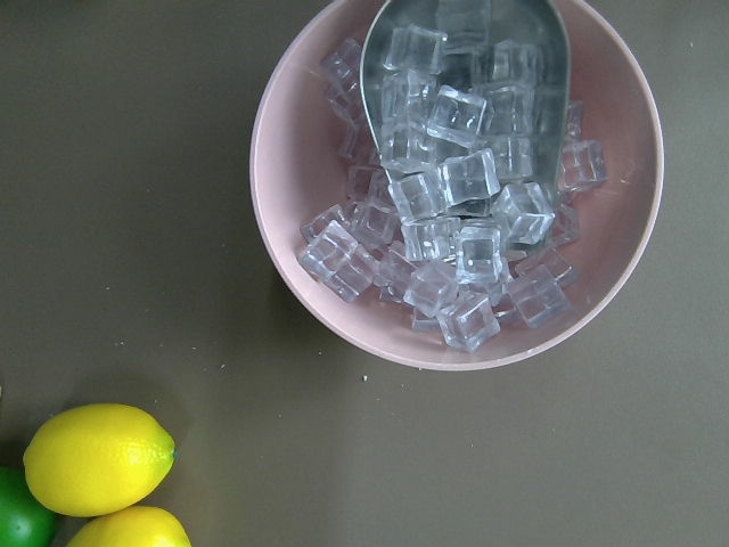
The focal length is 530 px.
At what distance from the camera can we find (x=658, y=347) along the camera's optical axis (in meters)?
0.346

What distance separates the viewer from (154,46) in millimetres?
366

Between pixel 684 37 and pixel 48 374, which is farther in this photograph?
pixel 48 374

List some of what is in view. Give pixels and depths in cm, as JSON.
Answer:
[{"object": "ice bowl", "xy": [456, 182], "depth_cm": 26.2}]

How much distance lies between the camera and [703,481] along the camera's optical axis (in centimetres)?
34.5

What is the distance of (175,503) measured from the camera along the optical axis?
1.208 feet

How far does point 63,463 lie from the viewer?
31.0 cm

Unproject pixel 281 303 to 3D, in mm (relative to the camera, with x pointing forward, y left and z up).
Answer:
(362, 58, -22)

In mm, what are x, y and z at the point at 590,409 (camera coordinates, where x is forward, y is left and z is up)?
(349, -149, -91)

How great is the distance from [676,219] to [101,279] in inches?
15.40

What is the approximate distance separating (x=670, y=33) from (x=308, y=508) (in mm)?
399

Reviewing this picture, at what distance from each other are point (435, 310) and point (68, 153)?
283mm

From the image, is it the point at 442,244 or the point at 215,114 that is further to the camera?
the point at 215,114

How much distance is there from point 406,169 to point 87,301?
0.823 ft

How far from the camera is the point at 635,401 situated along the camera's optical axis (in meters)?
0.347

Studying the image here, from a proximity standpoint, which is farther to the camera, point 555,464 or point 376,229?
point 555,464

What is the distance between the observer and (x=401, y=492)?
14.09 inches

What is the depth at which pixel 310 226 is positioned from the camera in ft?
1.002
